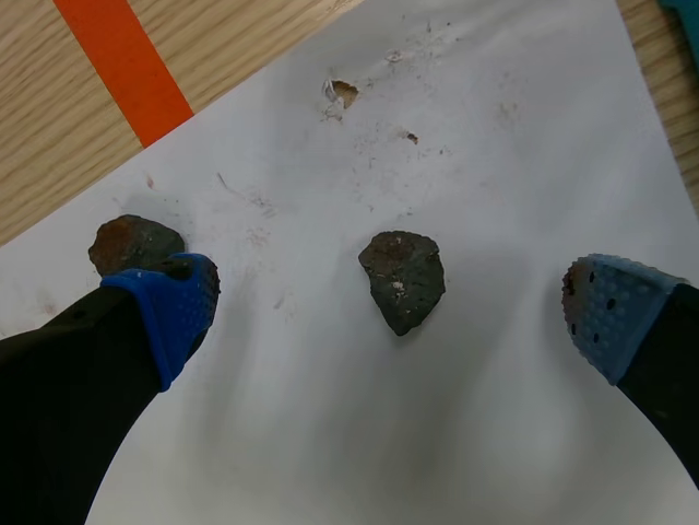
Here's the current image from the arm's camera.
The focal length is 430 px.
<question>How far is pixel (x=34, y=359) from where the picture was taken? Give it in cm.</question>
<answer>6.0 centimetres.</answer>
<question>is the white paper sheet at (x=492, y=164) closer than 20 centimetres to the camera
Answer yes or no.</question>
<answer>Yes.</answer>
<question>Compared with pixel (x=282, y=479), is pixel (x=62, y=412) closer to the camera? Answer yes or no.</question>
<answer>Yes.</answer>
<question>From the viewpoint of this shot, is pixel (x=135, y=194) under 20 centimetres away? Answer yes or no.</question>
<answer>Yes.</answer>
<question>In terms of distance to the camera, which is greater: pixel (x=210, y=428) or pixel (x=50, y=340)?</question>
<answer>Pixel (x=210, y=428).</answer>
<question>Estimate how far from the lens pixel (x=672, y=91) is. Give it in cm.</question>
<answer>11.5 centimetres.</answer>
